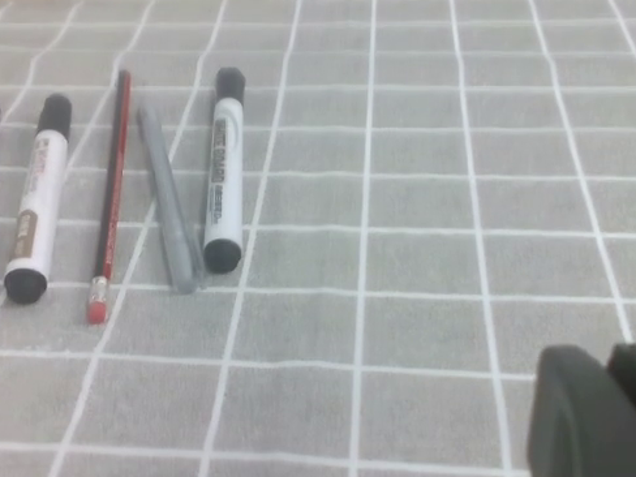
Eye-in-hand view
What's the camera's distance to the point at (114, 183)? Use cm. In camera coordinates, the point at (114, 183) has a depth of 36.1 cm.
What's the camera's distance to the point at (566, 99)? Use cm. In camera coordinates, the point at (566, 99) has a depth of 41.3 cm.
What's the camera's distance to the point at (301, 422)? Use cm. In camera coordinates, the point at (301, 422) has a depth of 26.2 cm.
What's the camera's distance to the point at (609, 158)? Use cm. In camera coordinates, the point at (609, 158) has a depth of 37.3 cm.
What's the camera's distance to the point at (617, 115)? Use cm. In camera coordinates, the point at (617, 115) has a depth of 40.1 cm.
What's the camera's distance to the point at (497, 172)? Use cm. In camera coordinates, the point at (497, 172) has a depth of 36.7 cm.
